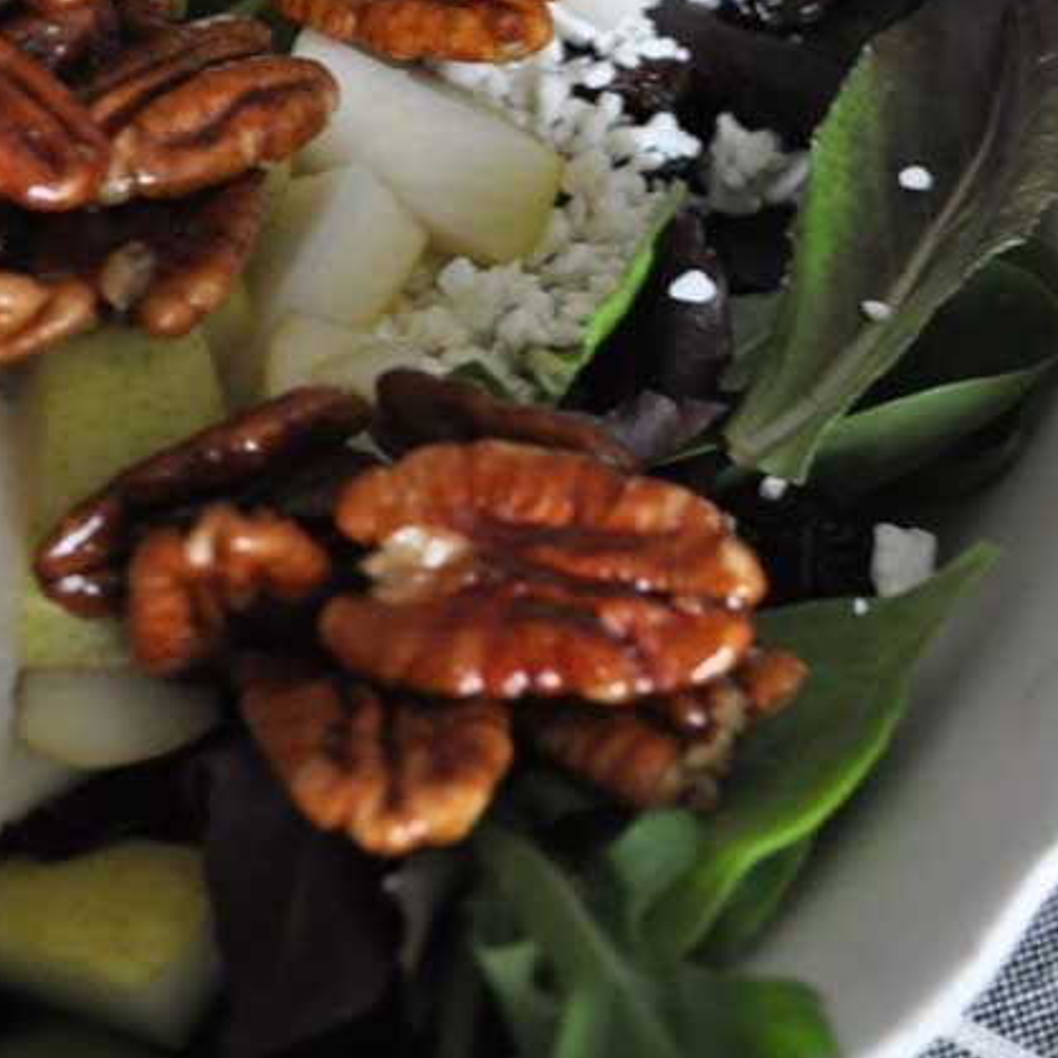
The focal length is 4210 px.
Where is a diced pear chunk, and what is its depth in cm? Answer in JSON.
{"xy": [434, 155], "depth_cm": 41.4}
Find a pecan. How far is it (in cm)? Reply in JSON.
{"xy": [537, 575], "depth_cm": 36.9}
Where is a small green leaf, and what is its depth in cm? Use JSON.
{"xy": [892, 234], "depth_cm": 41.3}
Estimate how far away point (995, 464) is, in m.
0.414
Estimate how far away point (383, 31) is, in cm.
41.6
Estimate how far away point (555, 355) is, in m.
0.396
